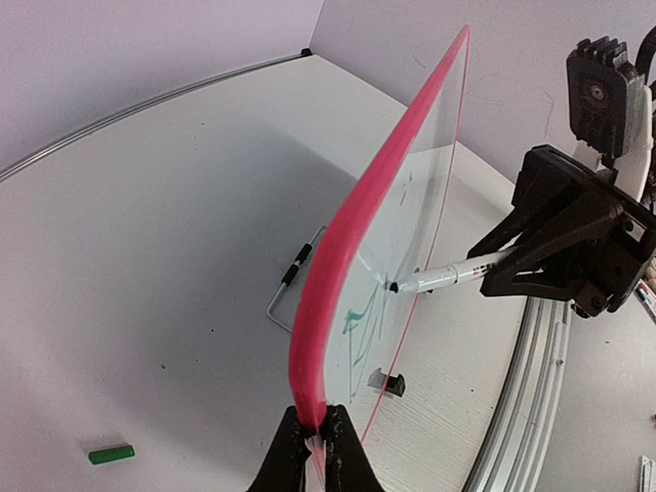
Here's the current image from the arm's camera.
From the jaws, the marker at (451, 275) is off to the right as seen in the photo.
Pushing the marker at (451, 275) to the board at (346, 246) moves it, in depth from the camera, closer
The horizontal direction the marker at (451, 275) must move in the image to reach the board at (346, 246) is left.
